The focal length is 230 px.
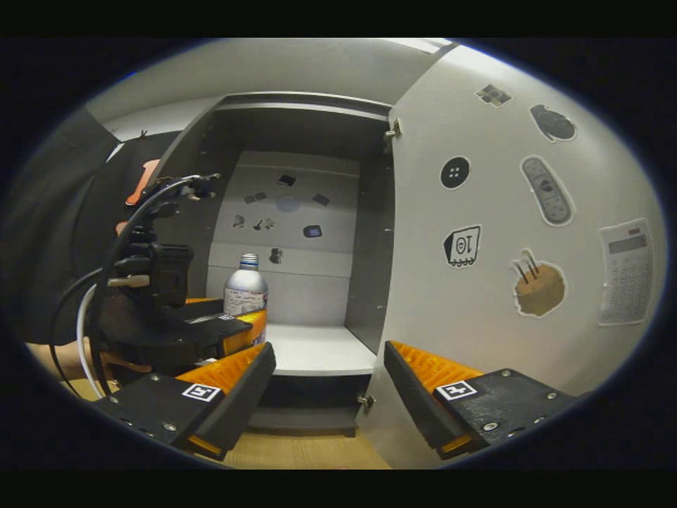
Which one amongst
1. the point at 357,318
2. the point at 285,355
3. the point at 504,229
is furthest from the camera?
the point at 357,318

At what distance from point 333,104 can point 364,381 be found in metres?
0.584

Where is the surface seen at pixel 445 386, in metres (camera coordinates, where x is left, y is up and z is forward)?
(-0.047, -0.064, 0.073)

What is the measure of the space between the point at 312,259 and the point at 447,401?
0.454 meters

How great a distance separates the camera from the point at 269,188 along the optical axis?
0.495m

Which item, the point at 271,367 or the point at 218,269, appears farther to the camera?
the point at 218,269

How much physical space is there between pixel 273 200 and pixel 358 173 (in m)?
0.225

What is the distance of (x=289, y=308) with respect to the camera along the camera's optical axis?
0.486 meters

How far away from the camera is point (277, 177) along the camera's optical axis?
499 mm

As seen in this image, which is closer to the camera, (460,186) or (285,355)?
(460,186)

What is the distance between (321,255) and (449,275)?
1.141 ft

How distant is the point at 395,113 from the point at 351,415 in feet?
2.079

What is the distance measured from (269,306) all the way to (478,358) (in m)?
0.439

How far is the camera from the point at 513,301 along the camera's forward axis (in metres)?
0.116

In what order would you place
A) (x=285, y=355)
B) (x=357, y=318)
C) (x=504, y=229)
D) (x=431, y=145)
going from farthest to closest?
(x=357, y=318)
(x=285, y=355)
(x=431, y=145)
(x=504, y=229)

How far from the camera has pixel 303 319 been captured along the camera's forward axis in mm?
490

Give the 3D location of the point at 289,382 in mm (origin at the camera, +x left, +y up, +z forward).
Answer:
(112, -343, 444)

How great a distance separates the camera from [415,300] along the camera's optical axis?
23.6 centimetres

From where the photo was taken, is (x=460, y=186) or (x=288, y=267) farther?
(x=288, y=267)

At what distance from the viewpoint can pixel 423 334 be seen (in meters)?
0.208

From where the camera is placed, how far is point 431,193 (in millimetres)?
224

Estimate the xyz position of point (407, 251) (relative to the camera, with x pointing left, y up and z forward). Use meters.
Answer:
(-0.084, 0.004, 0.267)

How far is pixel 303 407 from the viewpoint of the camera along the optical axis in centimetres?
35.0
